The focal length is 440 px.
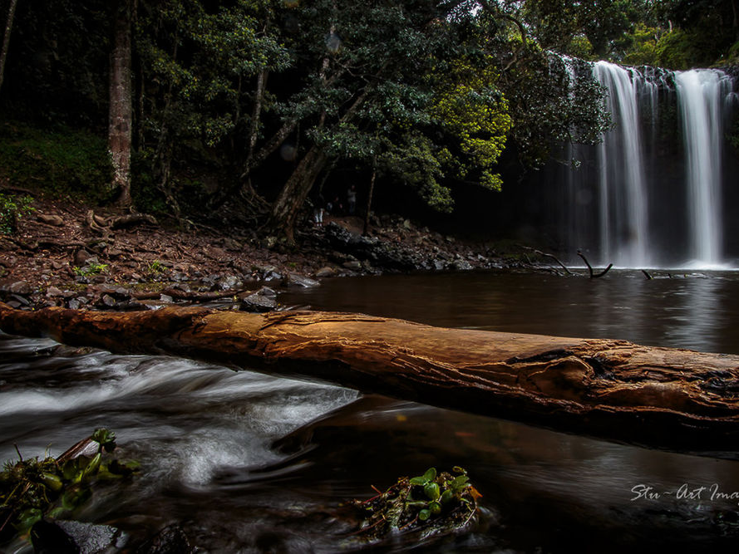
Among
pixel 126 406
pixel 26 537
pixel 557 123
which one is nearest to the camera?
pixel 26 537

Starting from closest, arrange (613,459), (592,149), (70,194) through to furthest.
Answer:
(613,459) < (70,194) < (592,149)

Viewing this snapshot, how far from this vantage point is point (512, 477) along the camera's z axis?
1.78 meters

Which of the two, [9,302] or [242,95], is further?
[242,95]

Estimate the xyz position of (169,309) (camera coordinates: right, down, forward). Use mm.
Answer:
(-1198, 194, 2648)

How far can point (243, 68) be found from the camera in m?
10.9

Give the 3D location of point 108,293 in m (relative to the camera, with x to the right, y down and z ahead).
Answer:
(-3.46, 0.22, 5.87)

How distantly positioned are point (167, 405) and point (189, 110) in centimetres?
1162

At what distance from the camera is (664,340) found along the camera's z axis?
15.6 feet

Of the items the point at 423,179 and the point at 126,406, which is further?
the point at 423,179

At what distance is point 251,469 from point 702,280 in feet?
44.9

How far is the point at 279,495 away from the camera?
172cm

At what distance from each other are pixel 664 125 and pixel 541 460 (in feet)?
78.2

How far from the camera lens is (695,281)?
11.6 m

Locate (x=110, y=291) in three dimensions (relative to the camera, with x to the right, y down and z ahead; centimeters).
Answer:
(-345, 20, 590)

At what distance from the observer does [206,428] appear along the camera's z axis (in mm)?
2445

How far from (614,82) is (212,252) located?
62.7ft

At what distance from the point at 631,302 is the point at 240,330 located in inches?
294

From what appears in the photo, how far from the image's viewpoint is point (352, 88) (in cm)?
1337

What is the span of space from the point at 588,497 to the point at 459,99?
11.6 metres

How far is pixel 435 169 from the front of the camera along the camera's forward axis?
47.1 ft

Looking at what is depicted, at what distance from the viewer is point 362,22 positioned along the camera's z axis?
11.0 m

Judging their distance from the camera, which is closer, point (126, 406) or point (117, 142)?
point (126, 406)
